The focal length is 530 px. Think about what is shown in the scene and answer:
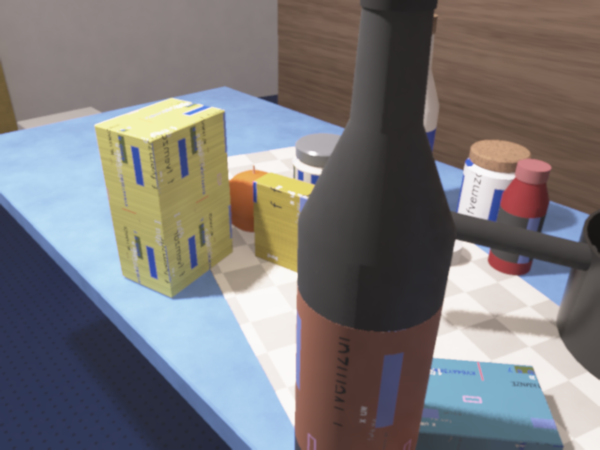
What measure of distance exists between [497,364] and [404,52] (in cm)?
27.7

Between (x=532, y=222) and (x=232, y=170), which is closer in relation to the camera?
(x=532, y=222)

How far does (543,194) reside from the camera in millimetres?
503

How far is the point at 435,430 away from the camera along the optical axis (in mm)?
340

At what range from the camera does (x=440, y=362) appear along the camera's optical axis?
1.289 ft

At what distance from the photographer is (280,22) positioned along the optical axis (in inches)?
46.63

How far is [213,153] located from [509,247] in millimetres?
272

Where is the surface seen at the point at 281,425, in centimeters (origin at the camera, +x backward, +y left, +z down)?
(-37.9, 1.3, 14.4)

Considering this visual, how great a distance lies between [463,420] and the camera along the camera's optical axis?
13.68 inches

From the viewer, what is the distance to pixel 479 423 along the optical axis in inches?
13.61

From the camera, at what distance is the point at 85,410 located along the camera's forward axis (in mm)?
1352

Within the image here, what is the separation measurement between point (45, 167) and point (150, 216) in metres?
0.39

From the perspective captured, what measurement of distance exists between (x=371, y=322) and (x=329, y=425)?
77 mm

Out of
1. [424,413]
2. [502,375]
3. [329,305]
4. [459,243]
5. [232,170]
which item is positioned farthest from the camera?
[232,170]

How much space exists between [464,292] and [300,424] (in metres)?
0.27

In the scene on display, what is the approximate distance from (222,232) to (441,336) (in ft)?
0.78

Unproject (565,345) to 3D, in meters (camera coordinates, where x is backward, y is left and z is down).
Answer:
(-0.451, -0.227, 0.103)

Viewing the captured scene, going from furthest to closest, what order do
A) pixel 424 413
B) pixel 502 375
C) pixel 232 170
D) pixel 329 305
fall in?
pixel 232 170 → pixel 502 375 → pixel 424 413 → pixel 329 305

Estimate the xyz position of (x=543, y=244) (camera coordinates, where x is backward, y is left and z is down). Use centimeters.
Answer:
(-41.0, -18.9, 1.5)

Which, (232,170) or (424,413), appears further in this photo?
(232,170)

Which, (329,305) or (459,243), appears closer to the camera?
(329,305)

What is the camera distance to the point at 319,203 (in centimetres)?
23.7

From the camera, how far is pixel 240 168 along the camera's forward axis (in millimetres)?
765
